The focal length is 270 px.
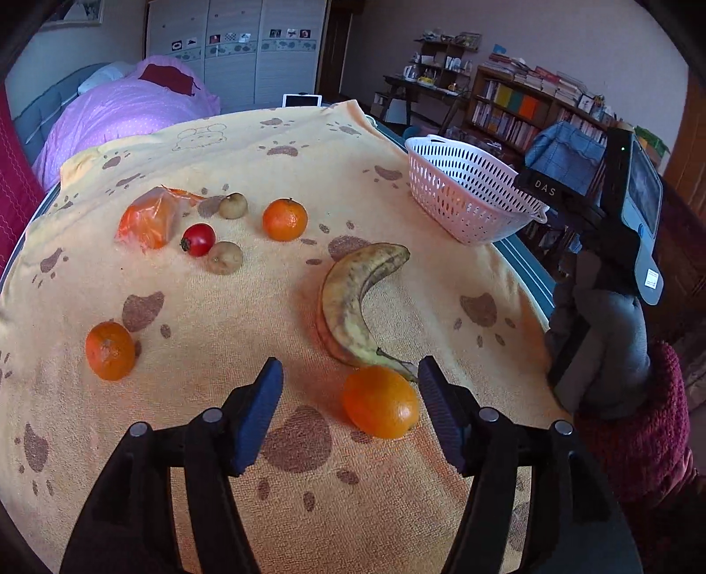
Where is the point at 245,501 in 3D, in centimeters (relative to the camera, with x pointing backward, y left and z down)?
(-10.5, 5.6, 11.2)

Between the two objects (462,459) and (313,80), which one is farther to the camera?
(313,80)

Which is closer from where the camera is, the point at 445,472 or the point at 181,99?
the point at 445,472

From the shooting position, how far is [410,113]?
281.5 centimetres

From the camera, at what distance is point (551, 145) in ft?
3.716

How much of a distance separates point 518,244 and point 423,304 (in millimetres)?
217

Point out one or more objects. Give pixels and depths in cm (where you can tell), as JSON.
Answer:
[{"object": "basket", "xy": [468, 194], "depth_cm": 22.0}, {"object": "pink duvet", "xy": [133, 106]}, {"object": "spotted banana", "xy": [353, 300], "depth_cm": 18.2}, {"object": "orange", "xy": [381, 401], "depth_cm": 12.8}, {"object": "yellow paw-print towel", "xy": [274, 146], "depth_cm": 35.4}, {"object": "red tomato", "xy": [197, 239], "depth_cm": 19.9}]

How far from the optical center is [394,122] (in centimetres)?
289.6

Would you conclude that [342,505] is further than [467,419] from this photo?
Yes

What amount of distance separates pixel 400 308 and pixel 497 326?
0.093 m

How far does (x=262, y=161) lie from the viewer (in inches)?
12.67

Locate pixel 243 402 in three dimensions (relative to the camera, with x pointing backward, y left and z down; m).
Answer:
(-0.081, 0.036, 0.037)

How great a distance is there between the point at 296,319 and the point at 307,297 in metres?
0.021

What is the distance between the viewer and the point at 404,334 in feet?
0.644

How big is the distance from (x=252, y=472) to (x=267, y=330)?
3.80 inches

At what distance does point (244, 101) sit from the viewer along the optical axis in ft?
9.083

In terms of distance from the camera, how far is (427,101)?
251.9cm

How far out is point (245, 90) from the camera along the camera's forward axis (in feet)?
8.712
